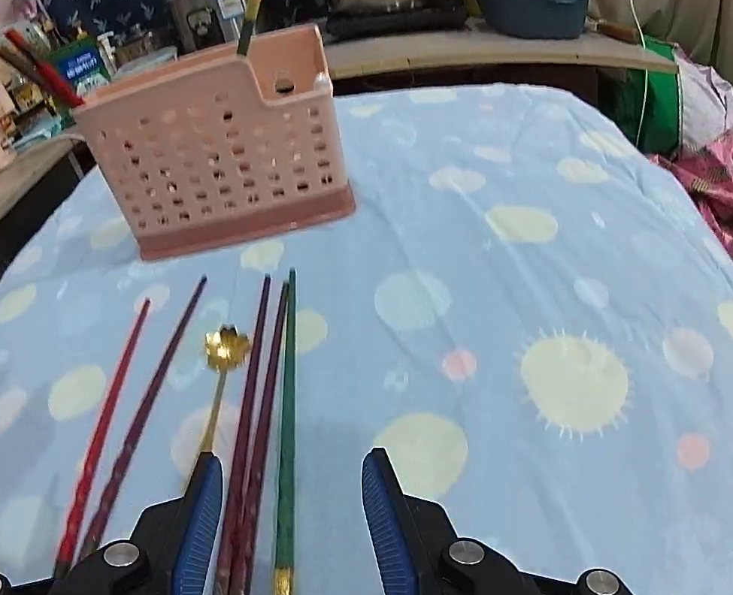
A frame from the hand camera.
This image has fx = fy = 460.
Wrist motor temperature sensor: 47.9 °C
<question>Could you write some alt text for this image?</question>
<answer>Gripper fingers reach over a patterned cloth where thin sticks and a spoon lie in front of a basket.</answer>
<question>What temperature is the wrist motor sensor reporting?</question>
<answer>47.9 °C</answer>
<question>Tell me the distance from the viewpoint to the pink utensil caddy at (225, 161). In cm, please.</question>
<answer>The pink utensil caddy at (225, 161) sits about 31.5 centimetres away.</answer>
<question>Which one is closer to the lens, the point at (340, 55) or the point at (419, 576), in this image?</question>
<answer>It looks like the point at (419, 576) is nearer.</answer>
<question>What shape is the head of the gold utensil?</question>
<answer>Like a flower</answer>
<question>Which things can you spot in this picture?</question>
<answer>A basket with holes, several chopstick-like sticks, a gold spoon, a patterned cloth and a pair of gripper fingers.</answer>
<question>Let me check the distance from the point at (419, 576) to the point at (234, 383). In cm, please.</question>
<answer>Roughly 20.2 centimetres in a straight line.</answer>
